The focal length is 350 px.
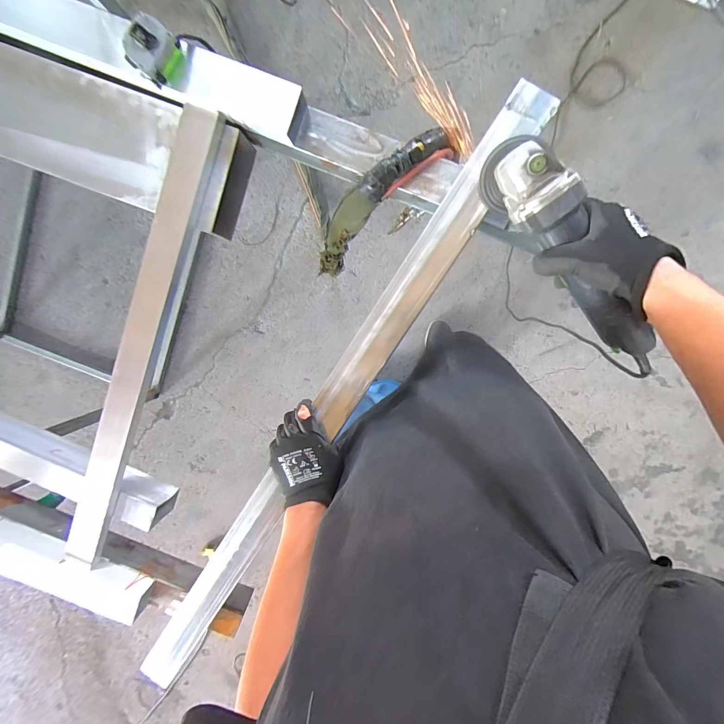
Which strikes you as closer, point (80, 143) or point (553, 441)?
point (553, 441)

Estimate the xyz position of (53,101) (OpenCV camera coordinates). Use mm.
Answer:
(-417, -352, 473)

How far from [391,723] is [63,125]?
29.27 inches

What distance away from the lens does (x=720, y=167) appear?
1.135m

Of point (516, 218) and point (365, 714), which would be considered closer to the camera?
point (365, 714)

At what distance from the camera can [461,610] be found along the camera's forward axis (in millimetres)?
207

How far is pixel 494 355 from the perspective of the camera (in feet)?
1.662

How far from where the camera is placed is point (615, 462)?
1312 mm

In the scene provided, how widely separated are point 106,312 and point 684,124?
207.5cm

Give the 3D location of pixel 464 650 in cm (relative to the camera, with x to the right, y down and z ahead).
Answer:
(5.6, 15.6, 18.9)

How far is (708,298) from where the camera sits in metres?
0.308

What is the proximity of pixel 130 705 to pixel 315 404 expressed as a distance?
7.049 ft

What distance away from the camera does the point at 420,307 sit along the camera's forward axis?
49.7 cm

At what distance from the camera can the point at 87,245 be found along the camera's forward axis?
1.183 metres

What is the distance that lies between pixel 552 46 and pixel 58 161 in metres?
1.399

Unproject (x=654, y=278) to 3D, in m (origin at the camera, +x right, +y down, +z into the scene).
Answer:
(0.276, -0.079, 0.330)

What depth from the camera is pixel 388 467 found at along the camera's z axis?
37.9 cm

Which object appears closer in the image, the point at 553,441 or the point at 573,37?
the point at 553,441

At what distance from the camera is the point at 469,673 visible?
0.591ft

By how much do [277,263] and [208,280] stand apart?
26.0 cm

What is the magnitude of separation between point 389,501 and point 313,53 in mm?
1424

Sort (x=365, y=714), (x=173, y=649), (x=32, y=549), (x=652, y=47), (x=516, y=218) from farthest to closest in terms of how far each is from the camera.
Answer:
(x=652, y=47), (x=32, y=549), (x=173, y=649), (x=516, y=218), (x=365, y=714)

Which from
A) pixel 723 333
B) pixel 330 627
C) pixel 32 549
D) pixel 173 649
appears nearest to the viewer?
pixel 330 627
